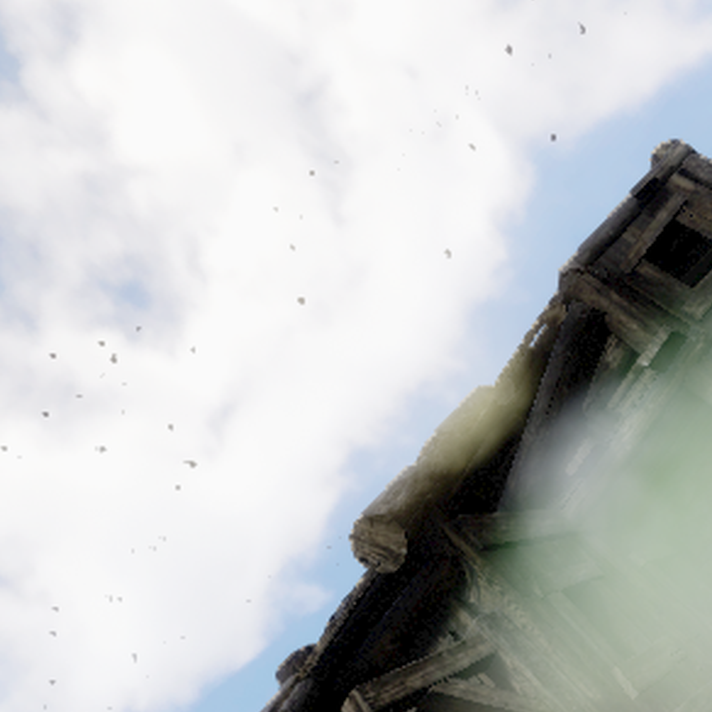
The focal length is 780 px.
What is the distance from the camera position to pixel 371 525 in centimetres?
687

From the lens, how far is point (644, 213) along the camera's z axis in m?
11.2

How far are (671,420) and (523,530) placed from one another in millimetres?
2639

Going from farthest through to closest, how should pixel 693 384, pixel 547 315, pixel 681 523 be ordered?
pixel 681 523
pixel 547 315
pixel 693 384

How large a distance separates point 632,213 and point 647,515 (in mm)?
4481

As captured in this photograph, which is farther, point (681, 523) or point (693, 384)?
point (681, 523)

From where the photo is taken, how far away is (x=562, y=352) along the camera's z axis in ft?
30.0

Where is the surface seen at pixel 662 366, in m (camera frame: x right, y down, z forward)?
(3.37, 0.11, 8.11)

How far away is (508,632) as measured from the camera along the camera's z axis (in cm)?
527

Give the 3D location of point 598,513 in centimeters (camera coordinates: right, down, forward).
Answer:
(313, 202, 952)

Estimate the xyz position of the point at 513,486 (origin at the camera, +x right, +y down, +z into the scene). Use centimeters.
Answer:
(196, 161, 934)

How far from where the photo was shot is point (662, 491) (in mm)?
10332

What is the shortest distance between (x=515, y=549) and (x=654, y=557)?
2.50 metres

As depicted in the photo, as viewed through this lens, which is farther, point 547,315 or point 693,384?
point 547,315

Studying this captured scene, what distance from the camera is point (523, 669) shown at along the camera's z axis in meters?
5.00

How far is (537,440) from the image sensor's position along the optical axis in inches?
361

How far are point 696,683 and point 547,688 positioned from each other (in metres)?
3.09

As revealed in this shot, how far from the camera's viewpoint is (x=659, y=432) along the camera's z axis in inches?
362

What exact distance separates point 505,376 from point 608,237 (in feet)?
11.6

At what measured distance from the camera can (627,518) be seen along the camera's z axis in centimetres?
988

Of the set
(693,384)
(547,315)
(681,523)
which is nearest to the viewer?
(693,384)

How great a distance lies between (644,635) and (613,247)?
621 cm
